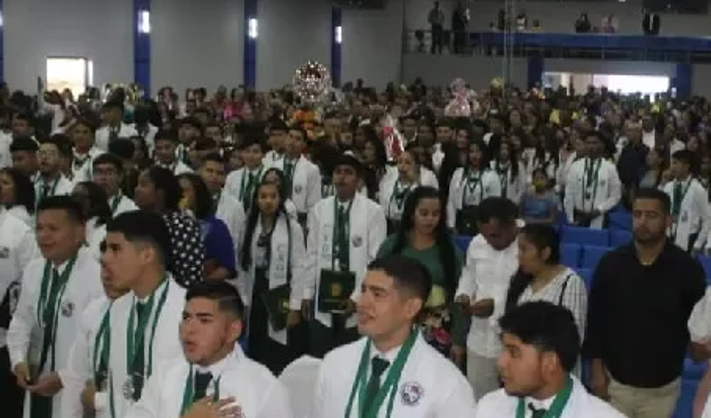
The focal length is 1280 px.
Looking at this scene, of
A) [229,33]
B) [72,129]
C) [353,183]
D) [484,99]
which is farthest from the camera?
[229,33]

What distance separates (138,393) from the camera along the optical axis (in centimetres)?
477

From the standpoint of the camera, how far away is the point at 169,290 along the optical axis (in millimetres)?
4886

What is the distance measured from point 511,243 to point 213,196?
3559 millimetres

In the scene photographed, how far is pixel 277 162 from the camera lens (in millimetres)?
12787

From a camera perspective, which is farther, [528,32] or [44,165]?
[528,32]

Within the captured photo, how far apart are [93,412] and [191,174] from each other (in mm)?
3251

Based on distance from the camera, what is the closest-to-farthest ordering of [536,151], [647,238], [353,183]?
1. [647,238]
2. [353,183]
3. [536,151]

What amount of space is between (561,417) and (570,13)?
4154 centimetres

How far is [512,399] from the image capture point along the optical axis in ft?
11.9

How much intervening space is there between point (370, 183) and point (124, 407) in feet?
20.8

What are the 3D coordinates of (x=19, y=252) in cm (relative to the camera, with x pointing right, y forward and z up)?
(-195, 770, -26)

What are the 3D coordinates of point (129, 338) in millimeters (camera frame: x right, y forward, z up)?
(-833, 4824, -482)

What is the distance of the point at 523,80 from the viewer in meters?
39.8

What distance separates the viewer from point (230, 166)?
12596mm

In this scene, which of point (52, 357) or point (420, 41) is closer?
point (52, 357)

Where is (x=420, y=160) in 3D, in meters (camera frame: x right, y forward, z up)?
(0.61, 12.01, 0.45)

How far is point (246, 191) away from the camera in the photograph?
35.5 ft

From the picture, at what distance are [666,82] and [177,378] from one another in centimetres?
3488

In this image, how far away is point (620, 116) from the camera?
2331 centimetres

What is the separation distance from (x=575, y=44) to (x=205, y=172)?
29.8 m

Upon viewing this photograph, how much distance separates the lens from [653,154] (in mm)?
13398

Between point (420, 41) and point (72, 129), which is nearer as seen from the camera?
point (72, 129)
